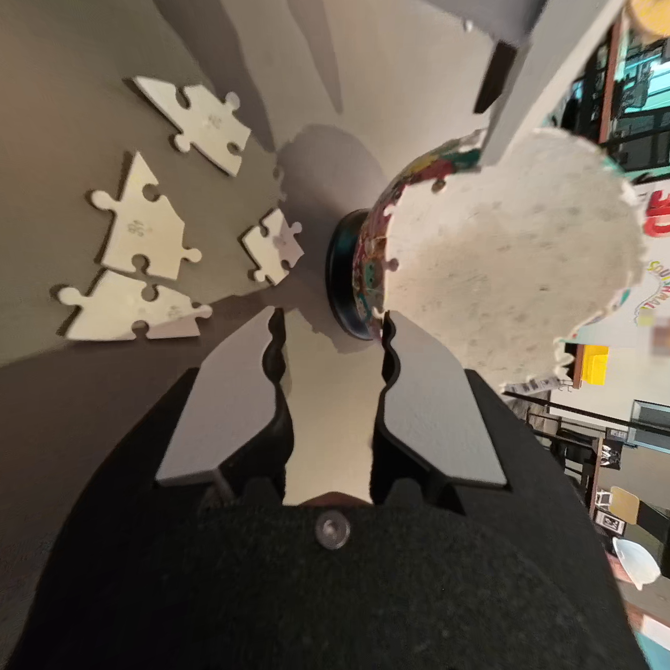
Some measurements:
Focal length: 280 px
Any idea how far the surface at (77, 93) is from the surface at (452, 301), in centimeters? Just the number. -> 15.4
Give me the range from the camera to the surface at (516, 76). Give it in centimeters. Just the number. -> 7.4
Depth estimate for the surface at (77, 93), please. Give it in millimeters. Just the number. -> 88
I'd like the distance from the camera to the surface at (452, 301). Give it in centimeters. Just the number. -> 13.0
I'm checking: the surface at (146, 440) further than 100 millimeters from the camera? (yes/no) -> no
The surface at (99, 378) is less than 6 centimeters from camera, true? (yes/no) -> no
